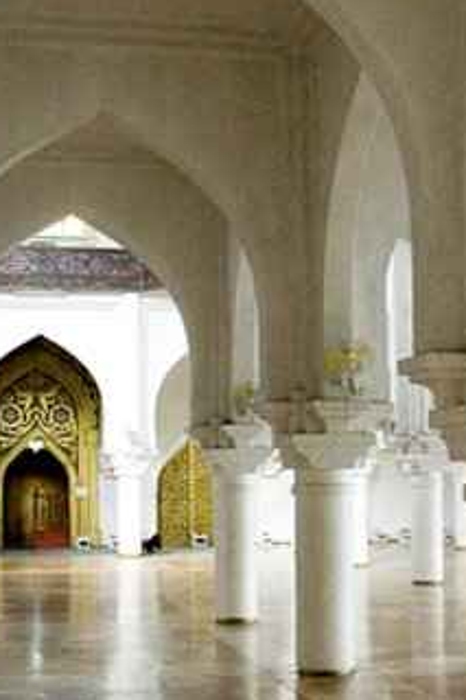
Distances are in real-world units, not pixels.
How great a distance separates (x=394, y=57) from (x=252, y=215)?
4.01 meters

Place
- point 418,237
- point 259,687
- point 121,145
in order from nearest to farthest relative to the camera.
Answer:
point 418,237 → point 259,687 → point 121,145

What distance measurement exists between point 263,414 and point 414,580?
30.3ft

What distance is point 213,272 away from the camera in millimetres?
14946

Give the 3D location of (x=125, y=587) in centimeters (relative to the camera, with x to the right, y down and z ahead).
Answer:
(-158, 350, 1942)

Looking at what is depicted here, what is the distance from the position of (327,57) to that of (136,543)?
16.7m

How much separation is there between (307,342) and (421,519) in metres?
9.46

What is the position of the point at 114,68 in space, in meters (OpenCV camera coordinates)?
(-0.99, -2.36, 11.07)

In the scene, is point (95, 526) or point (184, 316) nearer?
point (184, 316)

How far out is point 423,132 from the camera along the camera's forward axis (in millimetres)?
7172

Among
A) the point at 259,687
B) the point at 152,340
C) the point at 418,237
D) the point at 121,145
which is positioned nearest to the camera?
the point at 418,237

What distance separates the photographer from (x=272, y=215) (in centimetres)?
1109

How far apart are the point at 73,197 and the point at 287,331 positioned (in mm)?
4529

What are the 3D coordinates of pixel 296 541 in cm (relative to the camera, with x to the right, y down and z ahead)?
(52, 158, 1079)

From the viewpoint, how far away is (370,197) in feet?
45.8

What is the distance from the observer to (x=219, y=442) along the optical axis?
48.4ft

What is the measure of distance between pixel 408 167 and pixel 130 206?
774 centimetres

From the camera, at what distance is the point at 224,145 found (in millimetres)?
11185

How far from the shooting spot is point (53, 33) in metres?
10.8

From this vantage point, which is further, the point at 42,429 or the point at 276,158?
the point at 42,429

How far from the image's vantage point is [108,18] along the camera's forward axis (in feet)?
34.9

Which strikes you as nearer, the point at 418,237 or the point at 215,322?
the point at 418,237

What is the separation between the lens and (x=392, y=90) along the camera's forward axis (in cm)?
724
